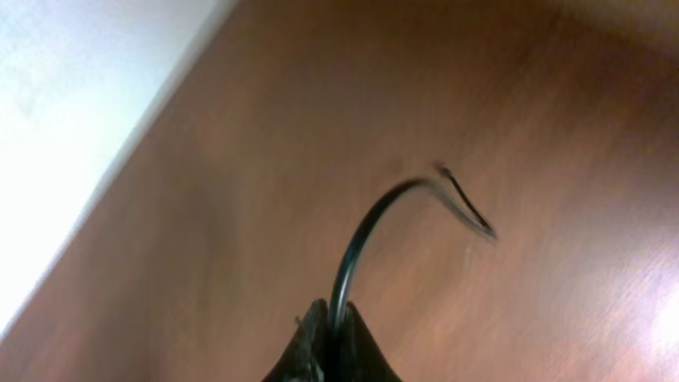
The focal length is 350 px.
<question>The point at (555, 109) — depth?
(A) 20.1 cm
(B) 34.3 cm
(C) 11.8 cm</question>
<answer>B</answer>
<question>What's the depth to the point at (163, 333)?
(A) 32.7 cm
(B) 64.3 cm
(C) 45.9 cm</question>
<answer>C</answer>
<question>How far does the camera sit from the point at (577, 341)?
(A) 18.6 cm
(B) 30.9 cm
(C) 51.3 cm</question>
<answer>B</answer>
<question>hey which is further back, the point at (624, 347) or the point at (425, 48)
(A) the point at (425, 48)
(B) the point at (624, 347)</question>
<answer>A</answer>
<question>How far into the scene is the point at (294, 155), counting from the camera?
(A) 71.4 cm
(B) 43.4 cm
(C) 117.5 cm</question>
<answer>B</answer>
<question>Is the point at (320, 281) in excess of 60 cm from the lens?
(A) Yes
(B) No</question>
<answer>B</answer>
